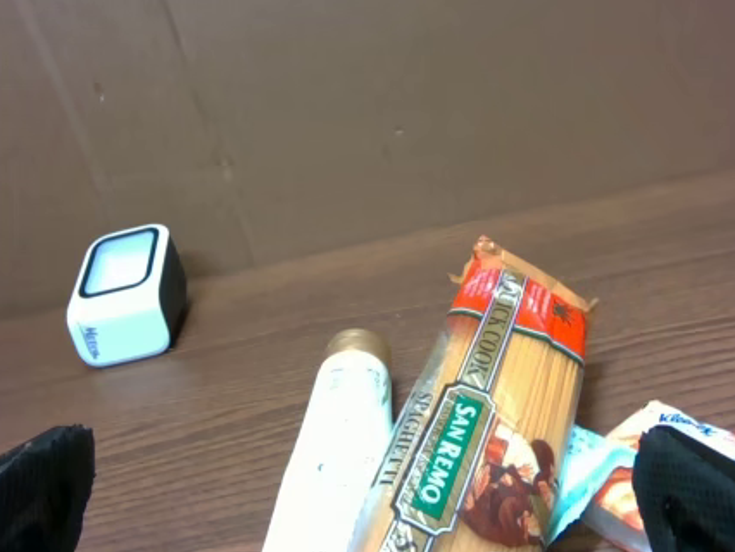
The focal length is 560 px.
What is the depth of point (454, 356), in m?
0.299
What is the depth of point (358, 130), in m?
0.587
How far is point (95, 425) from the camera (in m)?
0.444
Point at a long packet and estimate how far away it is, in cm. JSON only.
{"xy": [464, 487], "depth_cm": 23.6}
